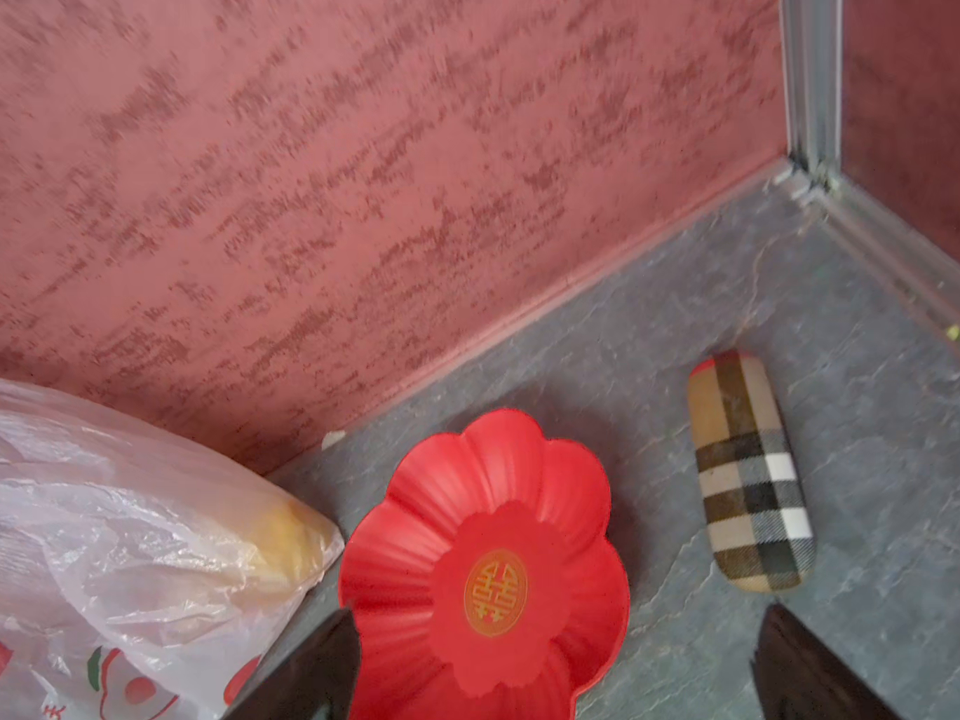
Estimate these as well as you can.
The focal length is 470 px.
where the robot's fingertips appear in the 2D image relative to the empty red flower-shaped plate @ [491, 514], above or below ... below
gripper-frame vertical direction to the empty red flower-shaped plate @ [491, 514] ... down
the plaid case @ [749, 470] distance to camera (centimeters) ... 31.0
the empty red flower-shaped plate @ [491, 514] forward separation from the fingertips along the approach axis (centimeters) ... 26.9
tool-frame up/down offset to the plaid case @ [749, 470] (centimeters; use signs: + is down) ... 10.3
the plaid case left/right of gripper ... right
